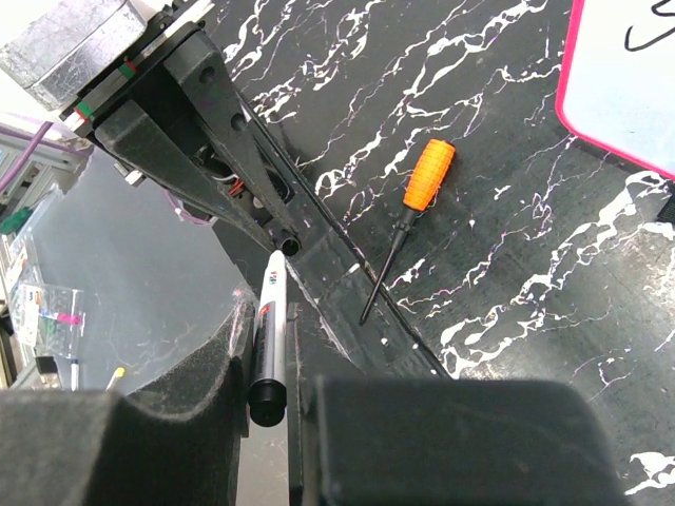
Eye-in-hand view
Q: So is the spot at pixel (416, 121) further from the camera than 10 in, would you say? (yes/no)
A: Yes
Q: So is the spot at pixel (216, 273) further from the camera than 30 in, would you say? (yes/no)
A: No
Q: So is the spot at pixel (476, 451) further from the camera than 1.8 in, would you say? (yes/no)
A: No
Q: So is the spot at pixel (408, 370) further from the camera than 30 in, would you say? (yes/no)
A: No
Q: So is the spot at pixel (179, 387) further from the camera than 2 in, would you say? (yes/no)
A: Yes
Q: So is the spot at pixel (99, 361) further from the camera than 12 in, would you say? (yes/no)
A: Yes
